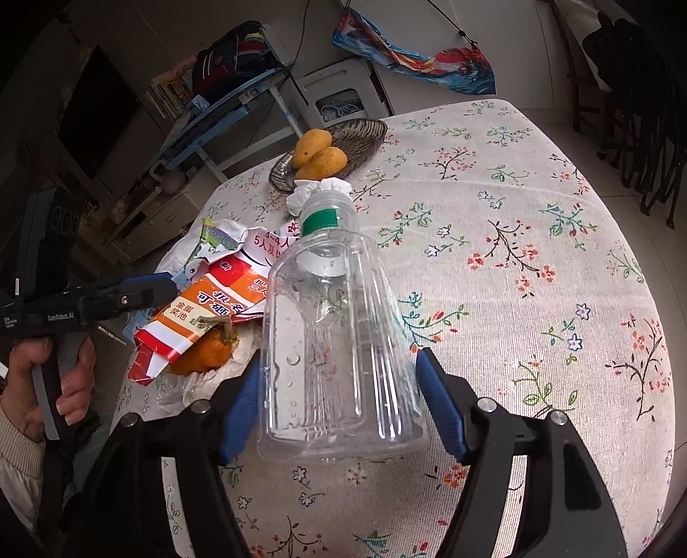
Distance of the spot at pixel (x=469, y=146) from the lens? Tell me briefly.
19.8 centimetres from the camera.
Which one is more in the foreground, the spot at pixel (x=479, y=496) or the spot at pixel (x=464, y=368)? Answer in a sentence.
It's the spot at pixel (x=479, y=496).
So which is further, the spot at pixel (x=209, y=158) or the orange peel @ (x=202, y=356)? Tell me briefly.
The spot at pixel (x=209, y=158).
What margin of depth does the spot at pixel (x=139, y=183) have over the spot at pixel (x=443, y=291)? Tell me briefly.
122.1 centimetres more distance.
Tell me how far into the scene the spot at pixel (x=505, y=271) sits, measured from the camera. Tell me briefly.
Roughly 12.6 centimetres from the viewpoint.
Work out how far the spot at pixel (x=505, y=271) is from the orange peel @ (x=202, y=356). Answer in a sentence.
I'd say 17.5 centimetres.
